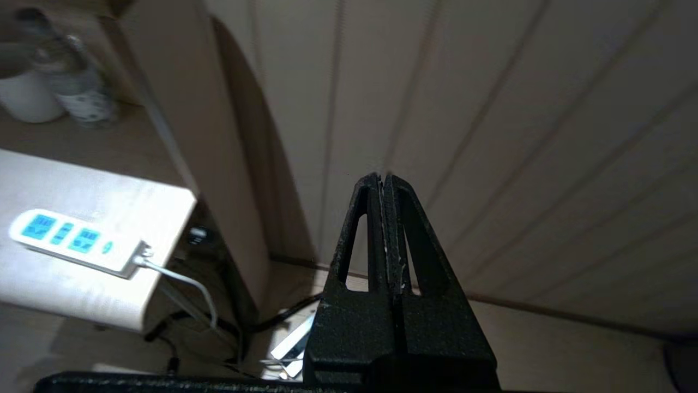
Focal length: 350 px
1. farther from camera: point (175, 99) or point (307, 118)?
Point (307, 118).
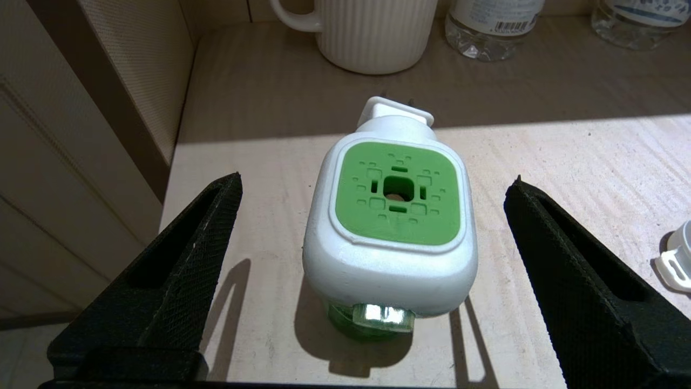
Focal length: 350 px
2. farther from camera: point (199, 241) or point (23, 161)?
Point (23, 161).
